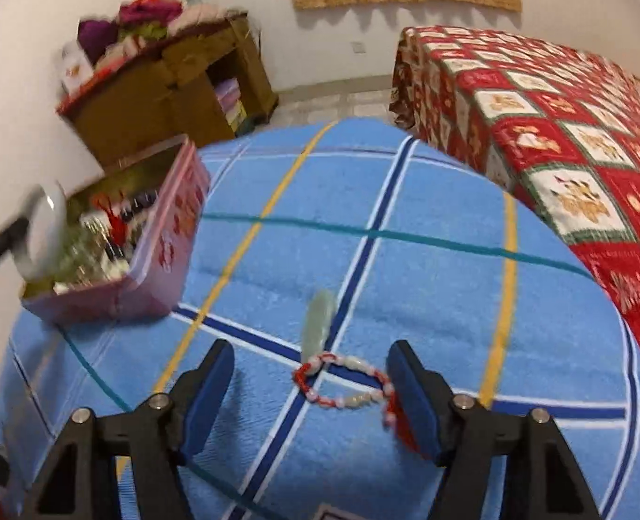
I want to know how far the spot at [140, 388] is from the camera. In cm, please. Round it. 14 centimeters
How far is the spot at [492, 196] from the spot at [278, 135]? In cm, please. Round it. 20 centimeters
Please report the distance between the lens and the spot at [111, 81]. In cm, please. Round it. 70 centimeters
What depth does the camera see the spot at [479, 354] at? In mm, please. 106 millimeters
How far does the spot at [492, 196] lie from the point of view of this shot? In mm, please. 157 millimeters
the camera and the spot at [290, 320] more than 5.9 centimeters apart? yes
